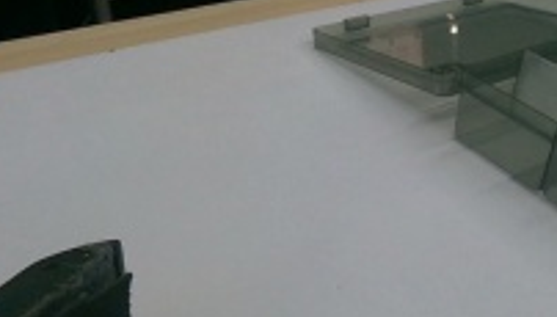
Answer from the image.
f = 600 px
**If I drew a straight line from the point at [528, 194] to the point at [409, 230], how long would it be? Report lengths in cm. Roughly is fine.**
Around 7 cm.

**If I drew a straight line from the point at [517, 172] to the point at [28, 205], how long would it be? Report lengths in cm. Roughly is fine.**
Around 23 cm.

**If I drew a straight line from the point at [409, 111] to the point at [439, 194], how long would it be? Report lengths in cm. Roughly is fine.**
Around 8 cm.

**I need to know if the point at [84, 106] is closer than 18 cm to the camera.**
Nope.

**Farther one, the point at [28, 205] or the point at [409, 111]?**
The point at [409, 111].

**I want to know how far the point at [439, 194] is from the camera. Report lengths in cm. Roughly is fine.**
Around 28 cm.

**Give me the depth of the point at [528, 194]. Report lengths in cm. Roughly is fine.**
Around 28 cm.

